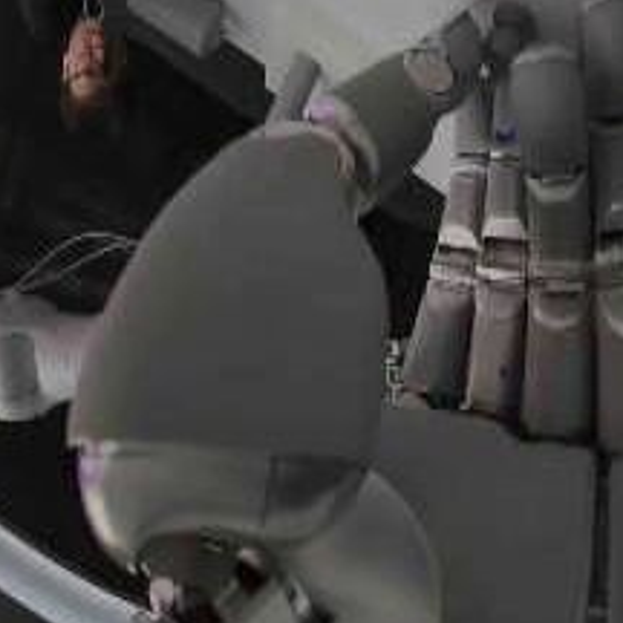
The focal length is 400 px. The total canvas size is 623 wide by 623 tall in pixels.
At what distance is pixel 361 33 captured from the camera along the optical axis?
0.14 metres

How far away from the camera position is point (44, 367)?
1.359 feet

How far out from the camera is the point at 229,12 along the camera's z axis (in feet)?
0.71

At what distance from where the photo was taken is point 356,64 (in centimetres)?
16.1

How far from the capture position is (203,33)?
20.1 cm

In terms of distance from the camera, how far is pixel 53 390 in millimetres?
425
